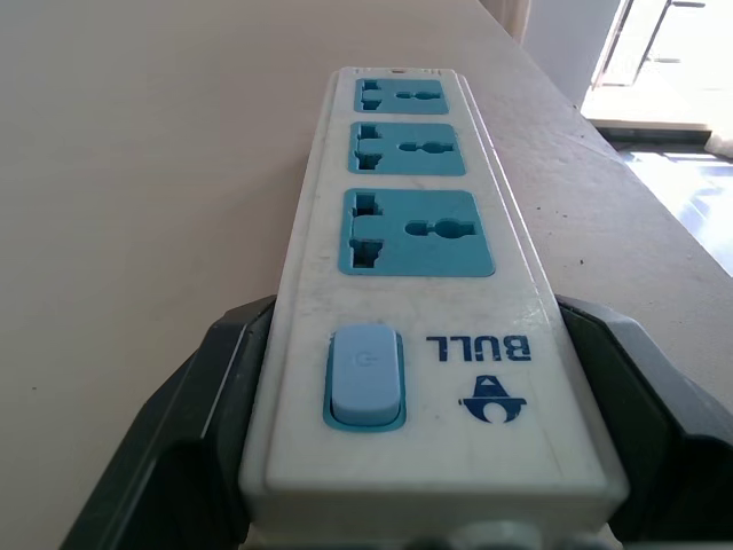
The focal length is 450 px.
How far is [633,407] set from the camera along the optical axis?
0.213ft

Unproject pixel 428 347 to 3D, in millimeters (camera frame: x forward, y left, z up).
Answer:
(79, -11, -12)

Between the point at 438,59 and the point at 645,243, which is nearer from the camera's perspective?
the point at 645,243

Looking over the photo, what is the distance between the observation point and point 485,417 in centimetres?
6.9

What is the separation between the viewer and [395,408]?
0.069 metres

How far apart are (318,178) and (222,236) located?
0.153 ft

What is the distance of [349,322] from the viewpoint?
8.2 centimetres

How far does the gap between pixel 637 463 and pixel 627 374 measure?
0.041ft

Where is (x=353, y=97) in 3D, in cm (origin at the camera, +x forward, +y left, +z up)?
(16.2, 0.5, 6.4)

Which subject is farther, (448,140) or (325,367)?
(448,140)

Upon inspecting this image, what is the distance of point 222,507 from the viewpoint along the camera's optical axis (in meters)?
0.062

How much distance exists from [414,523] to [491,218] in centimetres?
7.1

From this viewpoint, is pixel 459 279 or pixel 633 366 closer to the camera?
pixel 633 366

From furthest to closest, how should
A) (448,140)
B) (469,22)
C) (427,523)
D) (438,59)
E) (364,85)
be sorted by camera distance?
(469,22) > (438,59) > (364,85) > (448,140) > (427,523)

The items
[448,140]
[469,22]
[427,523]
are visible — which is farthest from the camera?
[469,22]

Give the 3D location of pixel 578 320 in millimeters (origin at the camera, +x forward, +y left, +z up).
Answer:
(81, -38, -8)

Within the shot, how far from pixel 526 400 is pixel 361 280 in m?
0.038

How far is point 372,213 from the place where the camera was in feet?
0.383

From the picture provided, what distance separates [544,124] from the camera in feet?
0.729

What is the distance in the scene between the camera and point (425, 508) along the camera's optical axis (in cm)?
6.1

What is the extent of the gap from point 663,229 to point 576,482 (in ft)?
0.441

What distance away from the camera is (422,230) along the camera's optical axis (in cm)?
10.9
